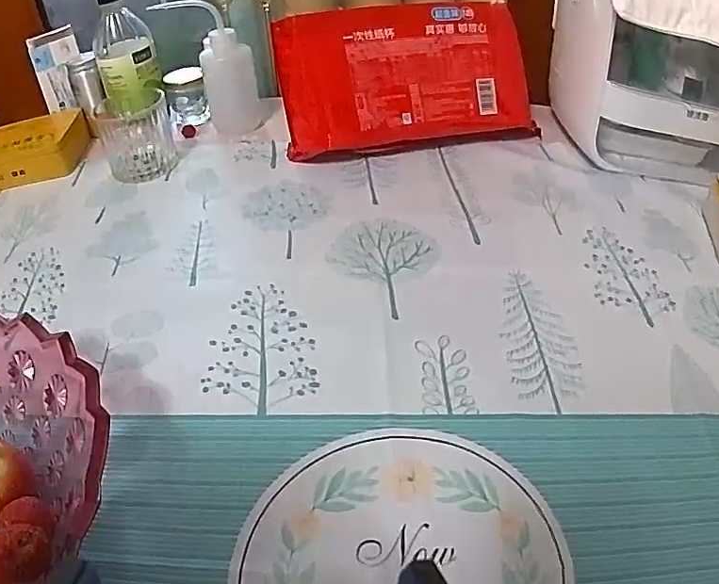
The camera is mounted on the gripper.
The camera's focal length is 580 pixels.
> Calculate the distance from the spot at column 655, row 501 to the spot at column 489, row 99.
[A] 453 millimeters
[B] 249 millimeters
A
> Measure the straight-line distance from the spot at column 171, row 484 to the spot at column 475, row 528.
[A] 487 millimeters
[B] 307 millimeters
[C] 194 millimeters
C
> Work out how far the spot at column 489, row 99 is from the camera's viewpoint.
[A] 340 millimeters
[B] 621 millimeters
B
